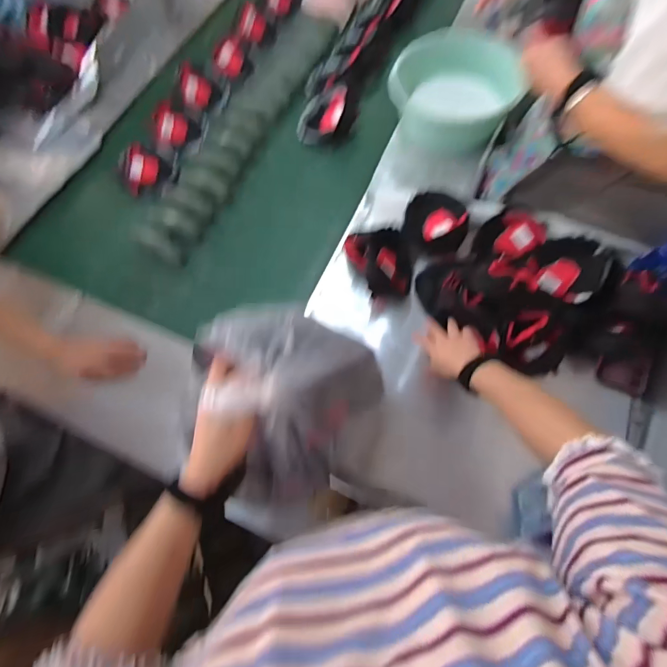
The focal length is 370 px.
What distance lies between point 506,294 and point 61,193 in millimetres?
1164

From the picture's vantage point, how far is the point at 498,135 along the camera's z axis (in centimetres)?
93.7

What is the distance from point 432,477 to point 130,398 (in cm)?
61.8

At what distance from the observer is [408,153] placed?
3.105ft

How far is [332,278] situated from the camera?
2.780 ft

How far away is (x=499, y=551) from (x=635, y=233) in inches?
34.68

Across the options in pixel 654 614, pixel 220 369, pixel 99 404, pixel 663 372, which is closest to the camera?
pixel 654 614

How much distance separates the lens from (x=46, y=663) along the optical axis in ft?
1.039

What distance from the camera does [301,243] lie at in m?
0.911

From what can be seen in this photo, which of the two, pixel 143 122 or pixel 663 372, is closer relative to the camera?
pixel 663 372

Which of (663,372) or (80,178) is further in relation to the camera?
(80,178)

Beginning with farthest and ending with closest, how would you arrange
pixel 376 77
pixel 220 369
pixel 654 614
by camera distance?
pixel 376 77
pixel 220 369
pixel 654 614

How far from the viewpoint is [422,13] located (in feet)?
3.971

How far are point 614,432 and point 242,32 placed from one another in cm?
145.7

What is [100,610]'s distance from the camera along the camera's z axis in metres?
0.325

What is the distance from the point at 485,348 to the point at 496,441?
0.591 ft

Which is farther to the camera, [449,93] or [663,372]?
[449,93]

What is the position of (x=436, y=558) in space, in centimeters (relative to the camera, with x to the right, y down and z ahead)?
(7.5, 16.4, 27.2)

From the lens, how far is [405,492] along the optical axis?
622 millimetres

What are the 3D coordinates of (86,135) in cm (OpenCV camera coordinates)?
(-71.6, -57.5, 108.0)

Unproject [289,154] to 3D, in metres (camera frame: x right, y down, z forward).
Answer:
(-0.118, -0.487, 1.011)

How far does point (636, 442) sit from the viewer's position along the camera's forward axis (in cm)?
63.8

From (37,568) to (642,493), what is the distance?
1.427 metres
